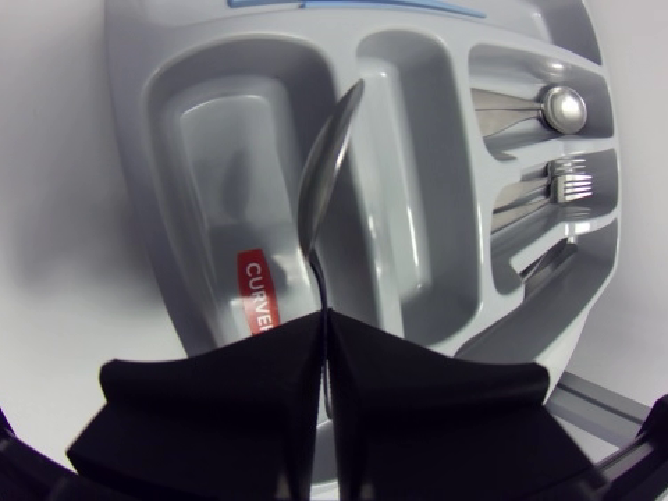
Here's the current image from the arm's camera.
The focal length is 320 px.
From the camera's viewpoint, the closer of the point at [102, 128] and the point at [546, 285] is the point at [102, 128].
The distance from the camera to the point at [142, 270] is 0.11 m.
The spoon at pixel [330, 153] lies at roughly 0.09 m from the camera.
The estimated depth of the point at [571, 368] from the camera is 0.40 m.
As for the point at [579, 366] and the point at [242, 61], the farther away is the point at [579, 366].
